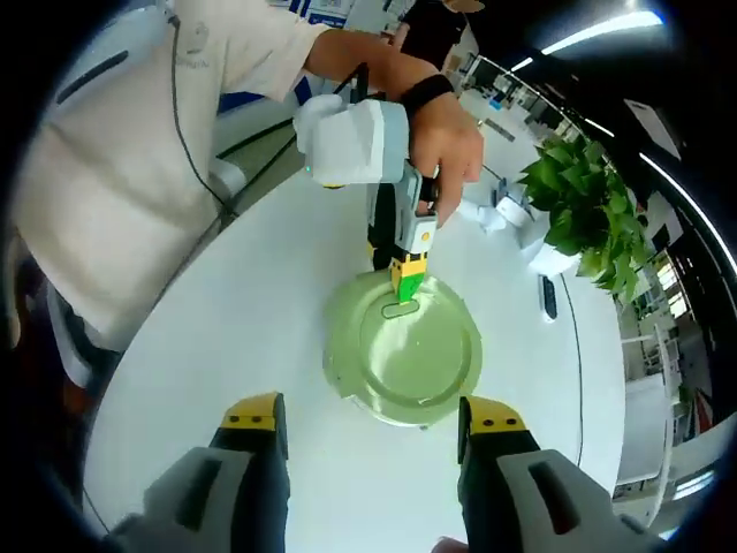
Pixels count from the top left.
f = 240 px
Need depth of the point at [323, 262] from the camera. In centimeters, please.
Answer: 33
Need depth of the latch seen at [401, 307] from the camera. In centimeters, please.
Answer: 25
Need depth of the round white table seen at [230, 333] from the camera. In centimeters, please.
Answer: 24
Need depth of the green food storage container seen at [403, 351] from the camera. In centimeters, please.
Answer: 23
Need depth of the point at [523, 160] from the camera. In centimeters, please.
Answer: 107
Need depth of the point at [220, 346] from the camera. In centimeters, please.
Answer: 23
